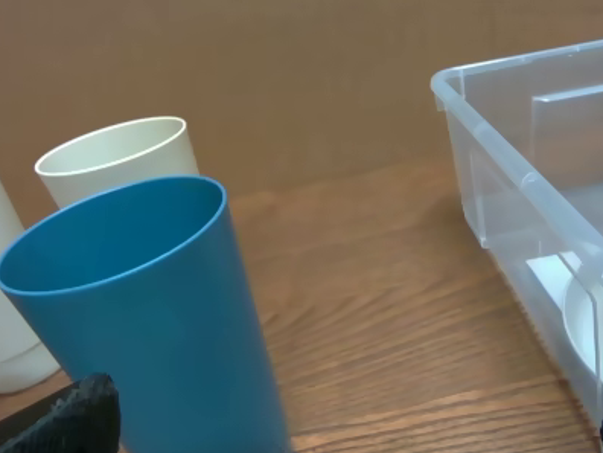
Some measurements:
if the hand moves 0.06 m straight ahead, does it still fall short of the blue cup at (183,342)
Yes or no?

Yes.

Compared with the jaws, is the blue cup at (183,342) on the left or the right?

Pretty sure it's left.

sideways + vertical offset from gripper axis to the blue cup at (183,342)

Go 0.068 m left and 0.048 m down.

